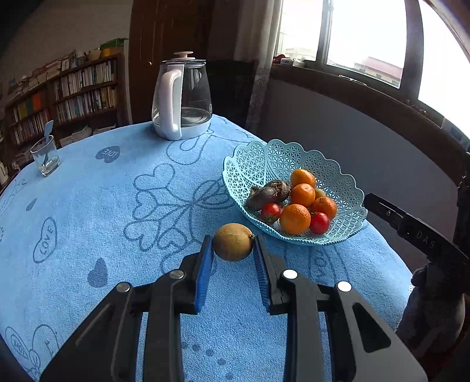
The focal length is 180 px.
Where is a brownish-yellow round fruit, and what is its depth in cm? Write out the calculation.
Pixel: (232, 241)
Edge pixels: (229, 261), (236, 223)
Size in pixels = √((236 − 229)² + (261 − 223)²) = 39 px
Real size ≈ 2.6 cm
Depth = focal length × real size ÷ size in pixels = 180 × 2.6 ÷ 39 = 12.0 cm
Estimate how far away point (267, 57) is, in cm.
87.9
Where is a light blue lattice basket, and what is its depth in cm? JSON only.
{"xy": [257, 163], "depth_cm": 30.3}
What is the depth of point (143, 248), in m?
0.187
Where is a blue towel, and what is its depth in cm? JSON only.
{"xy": [131, 200], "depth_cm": 23.7}
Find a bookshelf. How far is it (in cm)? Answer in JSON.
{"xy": [97, 81], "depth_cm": 106.7}
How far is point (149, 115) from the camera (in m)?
1.684
